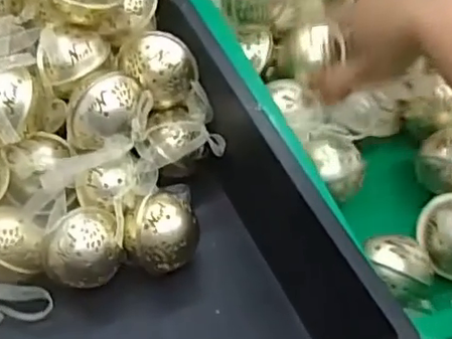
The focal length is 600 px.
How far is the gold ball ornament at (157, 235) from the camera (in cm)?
44.2
